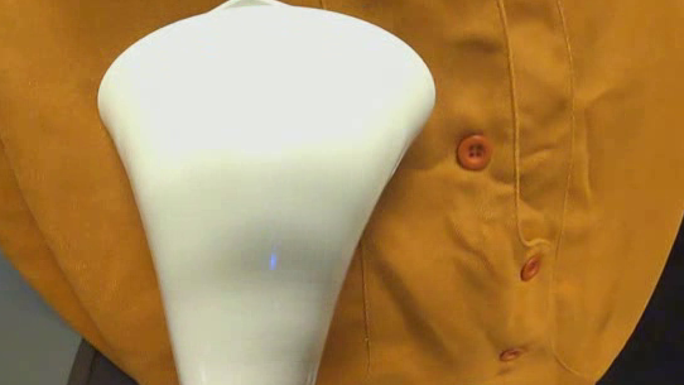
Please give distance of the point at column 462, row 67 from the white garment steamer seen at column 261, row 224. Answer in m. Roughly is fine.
0.10m
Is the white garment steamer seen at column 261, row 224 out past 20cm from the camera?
no
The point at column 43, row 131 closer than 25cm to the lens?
yes
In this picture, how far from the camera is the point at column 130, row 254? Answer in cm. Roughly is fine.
15cm
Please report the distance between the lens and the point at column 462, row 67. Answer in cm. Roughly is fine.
15cm
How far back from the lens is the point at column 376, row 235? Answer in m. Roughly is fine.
0.17m
